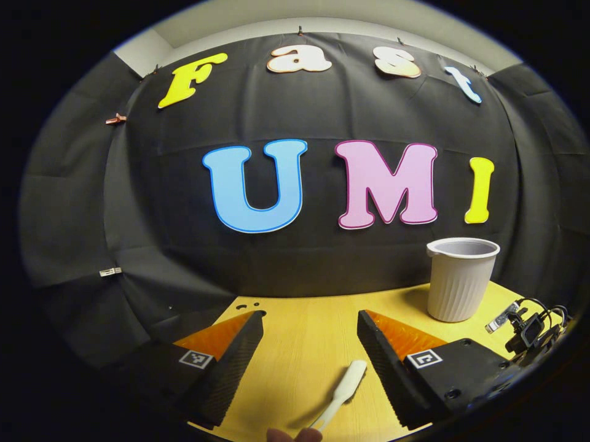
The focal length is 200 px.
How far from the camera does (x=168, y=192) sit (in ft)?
1.82

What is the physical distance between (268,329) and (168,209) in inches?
21.51

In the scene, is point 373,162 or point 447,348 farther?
point 373,162

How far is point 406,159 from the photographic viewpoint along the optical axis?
19.73 inches

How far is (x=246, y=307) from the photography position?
64.1 cm

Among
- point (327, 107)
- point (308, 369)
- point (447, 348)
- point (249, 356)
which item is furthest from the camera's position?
point (327, 107)

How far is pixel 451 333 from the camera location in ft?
1.06

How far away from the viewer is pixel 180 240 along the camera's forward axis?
59.7 centimetres

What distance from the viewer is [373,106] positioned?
0.46 meters

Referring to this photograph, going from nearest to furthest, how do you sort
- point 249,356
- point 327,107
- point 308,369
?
point 249,356
point 308,369
point 327,107

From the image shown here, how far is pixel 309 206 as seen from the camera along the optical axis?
1.876 feet

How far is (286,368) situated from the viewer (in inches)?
13.22

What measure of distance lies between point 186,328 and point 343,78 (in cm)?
108.7

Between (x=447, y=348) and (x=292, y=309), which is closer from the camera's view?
(x=447, y=348)

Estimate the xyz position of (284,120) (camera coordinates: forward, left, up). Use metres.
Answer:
(0.484, 0.034, 0.319)

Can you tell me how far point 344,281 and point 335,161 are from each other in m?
0.45

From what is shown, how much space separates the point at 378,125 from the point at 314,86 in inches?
8.95

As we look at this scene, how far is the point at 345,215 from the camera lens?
56.6 centimetres

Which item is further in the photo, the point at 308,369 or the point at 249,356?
the point at 308,369

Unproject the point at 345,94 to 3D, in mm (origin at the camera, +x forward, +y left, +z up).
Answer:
(447, -137, 418)

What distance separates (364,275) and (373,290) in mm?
93

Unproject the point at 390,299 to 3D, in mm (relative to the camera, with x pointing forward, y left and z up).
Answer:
(597, -342, -324)

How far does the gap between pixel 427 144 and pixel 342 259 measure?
51.7 centimetres
